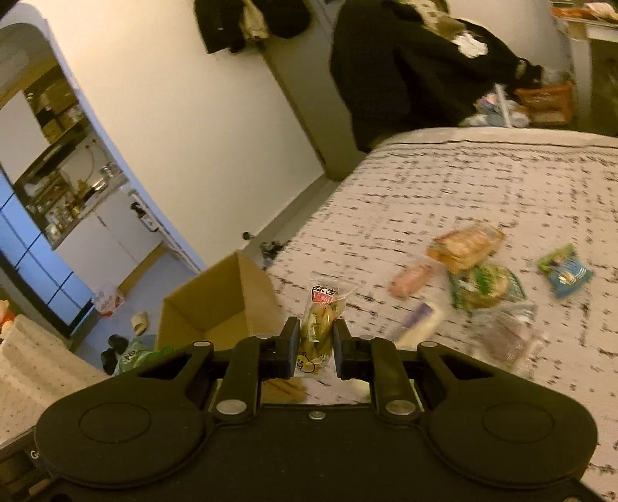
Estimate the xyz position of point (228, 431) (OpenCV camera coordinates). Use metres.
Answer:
(-0.018, 0.035, 0.048)

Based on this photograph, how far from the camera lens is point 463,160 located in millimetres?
451

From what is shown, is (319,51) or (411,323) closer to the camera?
(411,323)

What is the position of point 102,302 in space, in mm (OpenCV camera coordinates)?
(-1723, 385, 1829)

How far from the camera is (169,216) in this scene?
3.957 feet

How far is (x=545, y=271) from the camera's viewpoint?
23.5 cm

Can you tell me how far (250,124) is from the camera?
138.5cm

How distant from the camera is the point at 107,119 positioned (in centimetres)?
90.7

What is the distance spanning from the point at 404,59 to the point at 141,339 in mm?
1788

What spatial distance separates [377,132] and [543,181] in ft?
1.478

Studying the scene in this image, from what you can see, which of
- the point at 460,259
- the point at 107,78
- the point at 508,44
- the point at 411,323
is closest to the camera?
the point at 411,323

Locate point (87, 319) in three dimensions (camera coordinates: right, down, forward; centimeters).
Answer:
(-225.6, 64.1, 211.4)

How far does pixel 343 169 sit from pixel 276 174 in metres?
0.401

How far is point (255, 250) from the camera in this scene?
150.4 centimetres

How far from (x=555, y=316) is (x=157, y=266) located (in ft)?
8.126

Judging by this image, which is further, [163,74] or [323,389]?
[163,74]

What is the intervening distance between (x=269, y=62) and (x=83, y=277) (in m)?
2.186

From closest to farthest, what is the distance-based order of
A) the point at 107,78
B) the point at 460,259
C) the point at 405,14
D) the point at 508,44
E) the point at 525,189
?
the point at 460,259 → the point at 525,189 → the point at 405,14 → the point at 508,44 → the point at 107,78

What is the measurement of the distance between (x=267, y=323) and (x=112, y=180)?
2639mm

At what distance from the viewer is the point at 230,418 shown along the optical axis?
5.1 centimetres

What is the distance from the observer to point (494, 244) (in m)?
0.291

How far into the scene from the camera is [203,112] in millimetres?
1204

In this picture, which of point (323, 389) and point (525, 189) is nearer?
point (323, 389)
